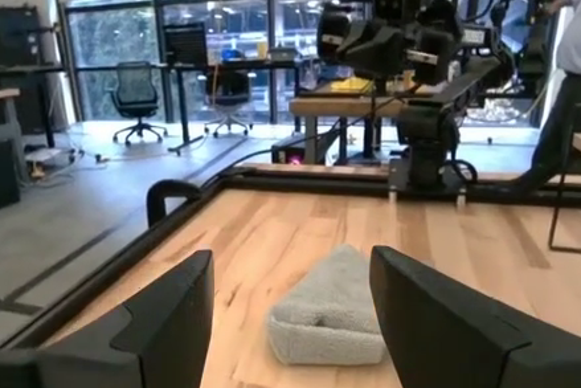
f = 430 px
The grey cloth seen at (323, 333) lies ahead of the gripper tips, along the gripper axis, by 19.5 cm.
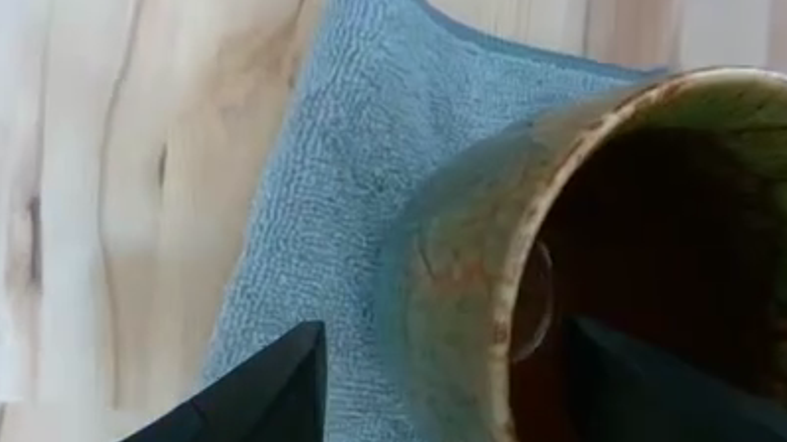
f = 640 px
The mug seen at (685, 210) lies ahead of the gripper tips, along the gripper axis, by 6.2 cm.
